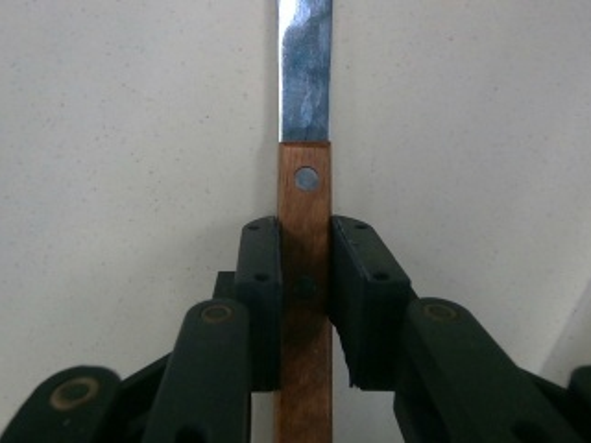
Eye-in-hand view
farthest of pixel (348,264) and pixel (56,364)	Pixel (56,364).
distance camera to pixel (148,344)	115 mm.
pixel (54,248) camera distance	109 mm.
straight-line distance pixel (241,178) to pixel (148,344)	56 mm.
pixel (314,220) depth value	95 mm.
pixel (241,178) range from camera	116 mm.
viewer distance to pixel (457,76)	121 mm.
